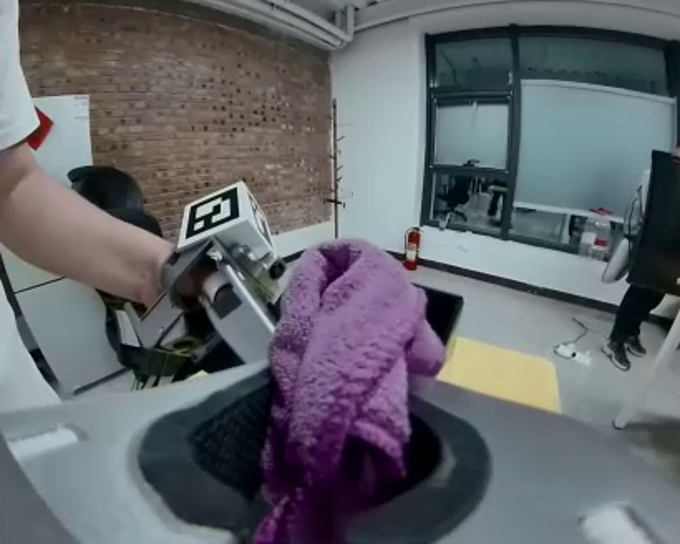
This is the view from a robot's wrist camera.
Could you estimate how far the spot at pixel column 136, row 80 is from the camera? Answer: About 1035 mm.
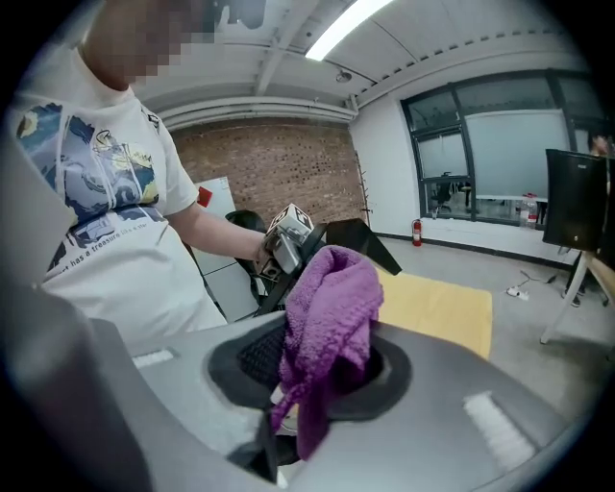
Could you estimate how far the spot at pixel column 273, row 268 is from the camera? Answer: About 275 mm.
